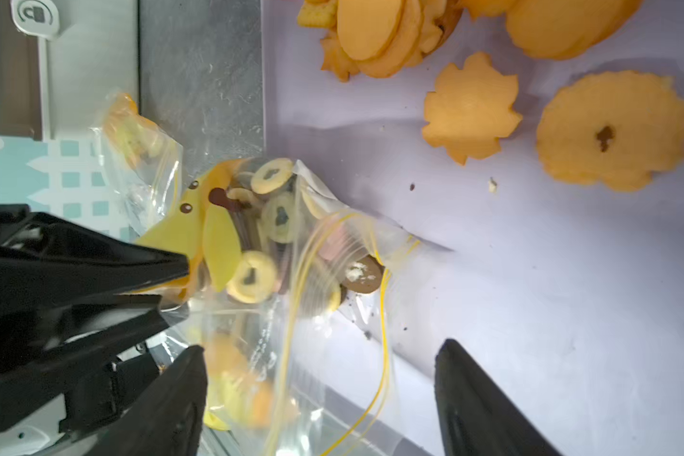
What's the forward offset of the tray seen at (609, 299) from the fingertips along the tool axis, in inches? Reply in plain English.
Moving straight along its axis, the tool tip reaches the level of the tray seen at (609, 299) after 1.2 in.

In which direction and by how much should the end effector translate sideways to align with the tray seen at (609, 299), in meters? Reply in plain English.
Centering the tool tip on the tray seen at (609, 299) calls for a sideways translation of 0.112 m to the right.

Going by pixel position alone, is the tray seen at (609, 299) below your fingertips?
No.

